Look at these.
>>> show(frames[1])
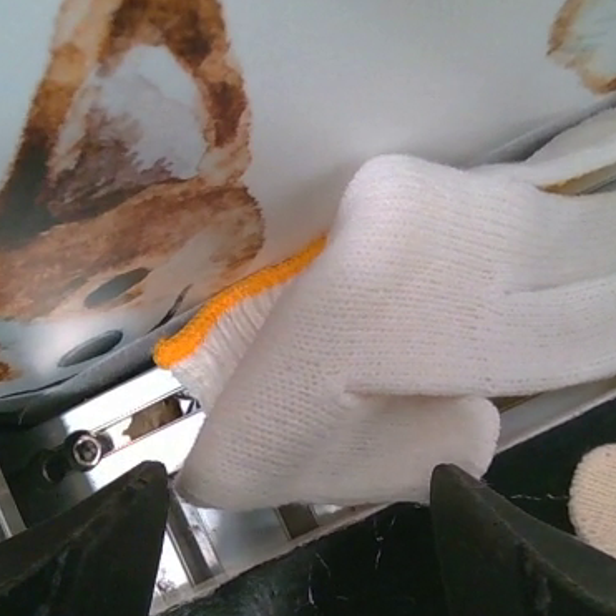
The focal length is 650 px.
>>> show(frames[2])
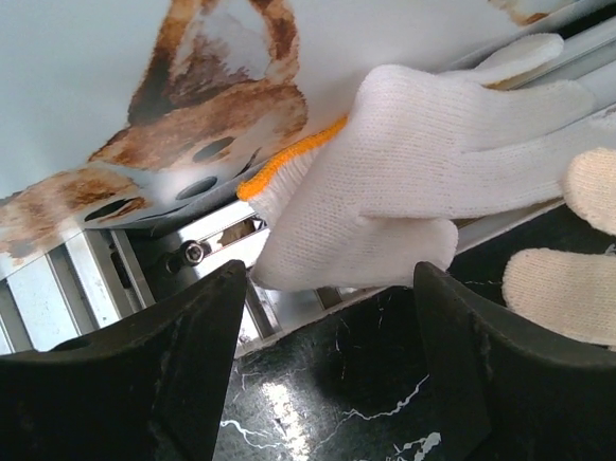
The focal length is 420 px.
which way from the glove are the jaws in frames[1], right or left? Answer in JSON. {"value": "left"}
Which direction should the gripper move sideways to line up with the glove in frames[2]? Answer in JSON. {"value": "right"}
